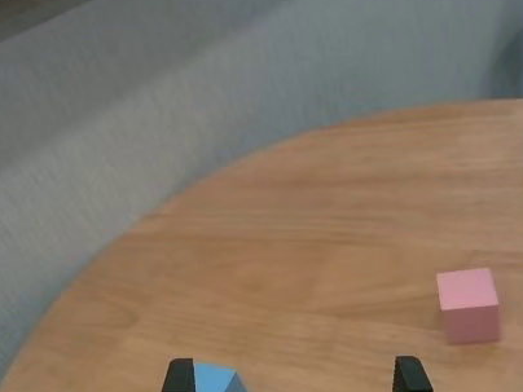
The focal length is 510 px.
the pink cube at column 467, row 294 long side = 4 centimeters
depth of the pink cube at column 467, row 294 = 28 centimeters
